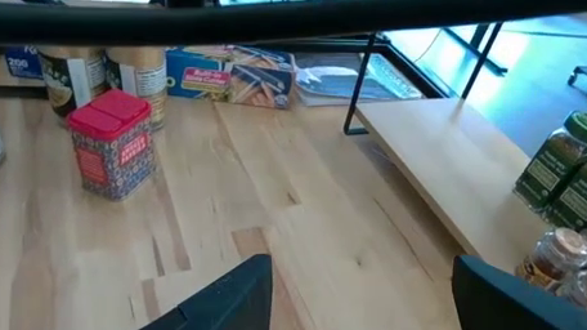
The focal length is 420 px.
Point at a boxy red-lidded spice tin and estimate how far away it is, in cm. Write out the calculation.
Pixel: (110, 121)
Edges: (103, 94), (127, 193)
Size in pixels = √((127 − 103)² + (193 − 94)²) = 102 px
Actual size ≈ 9.5 cm
Depth = focal length × actual size ÷ size in pixels = 420 × 9.5 ÷ 102 = 39.1 cm
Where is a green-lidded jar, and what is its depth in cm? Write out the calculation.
Pixel: (570, 146)
Edges: (545, 142), (575, 170)
Size in pixels = √((575 − 545)² + (170 − 142)²) = 41 px
Actual size ≈ 4.2 cm
Depth = focal length × actual size ÷ size in pixels = 420 × 4.2 ÷ 41 = 43.0 cm
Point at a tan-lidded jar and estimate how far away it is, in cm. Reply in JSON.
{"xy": [559, 257], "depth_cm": 34.6}
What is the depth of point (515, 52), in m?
3.524
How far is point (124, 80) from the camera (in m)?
0.432
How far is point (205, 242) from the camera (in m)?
0.392
